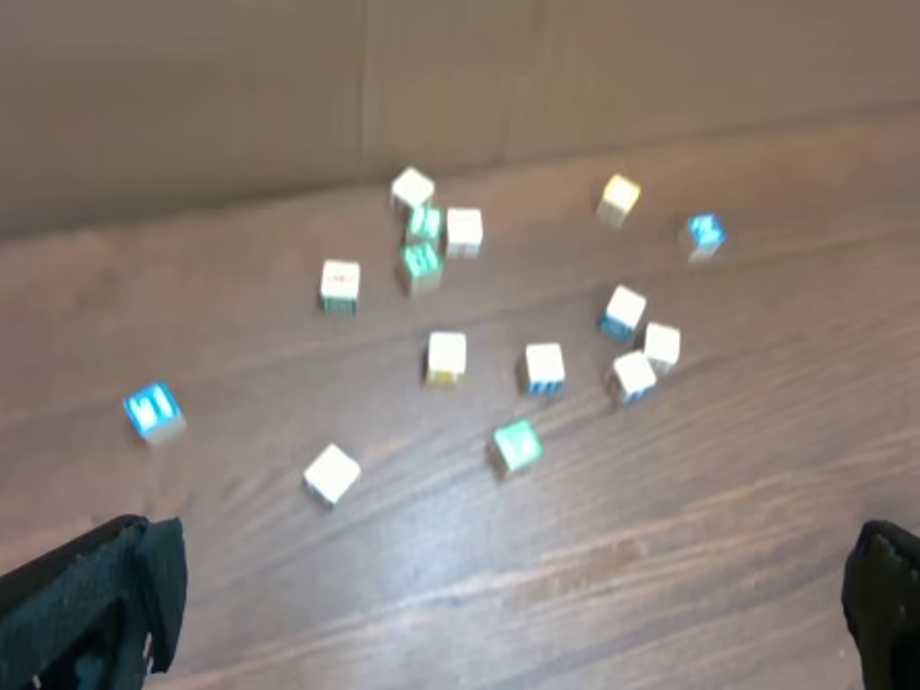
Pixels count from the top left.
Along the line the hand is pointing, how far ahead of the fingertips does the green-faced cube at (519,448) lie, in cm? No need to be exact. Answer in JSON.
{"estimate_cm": 36}
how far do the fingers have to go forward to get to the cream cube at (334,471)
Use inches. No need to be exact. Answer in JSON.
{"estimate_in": 13}
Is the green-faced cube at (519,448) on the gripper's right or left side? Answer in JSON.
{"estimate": "right"}
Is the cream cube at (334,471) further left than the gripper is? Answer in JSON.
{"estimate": true}
